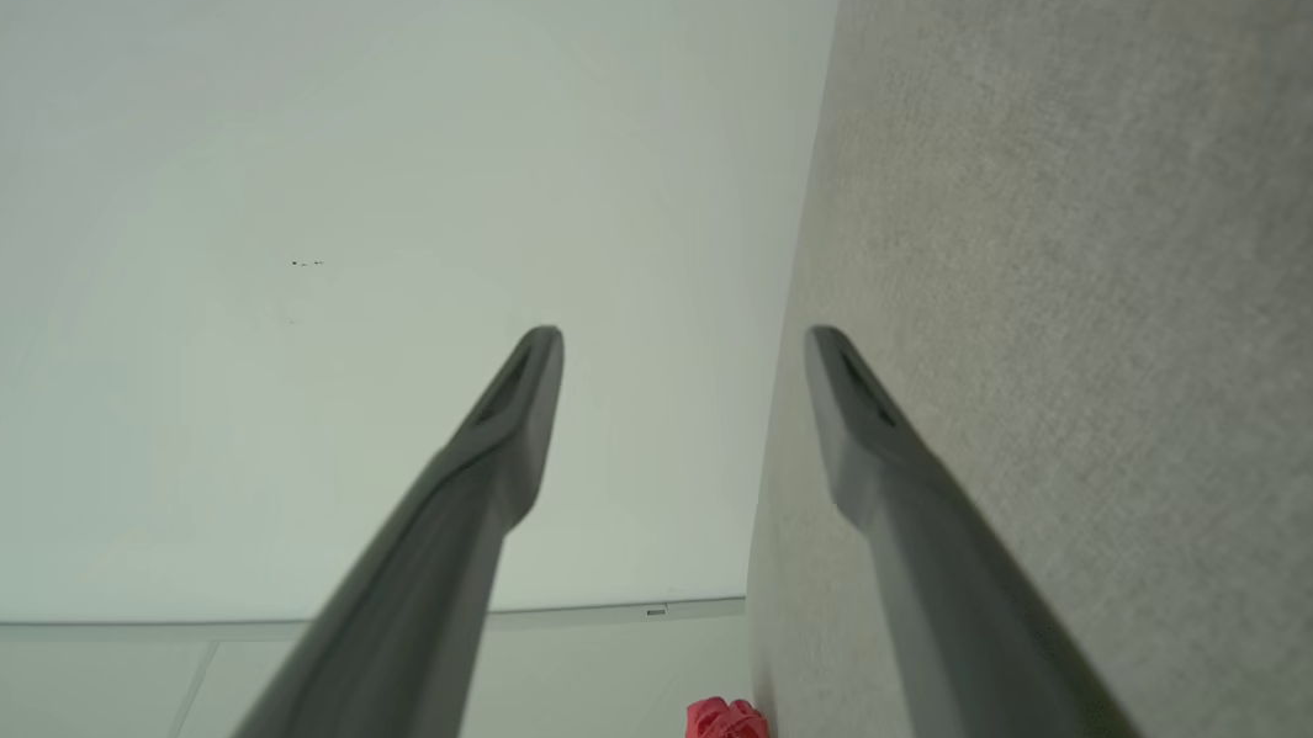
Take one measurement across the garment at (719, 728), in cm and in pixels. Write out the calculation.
True size ≈ 7.1 cm
Edge pixels: (686, 728), (768, 728)
Size in the image = 768 - 686 = 82 px
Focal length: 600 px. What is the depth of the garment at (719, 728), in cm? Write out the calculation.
Distance from the camera = focal length × true size / size in the image = 600 × 7.1 / 82 = 52.0 cm
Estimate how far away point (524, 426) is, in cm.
9.0
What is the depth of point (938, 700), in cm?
5.8
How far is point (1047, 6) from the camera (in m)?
0.17
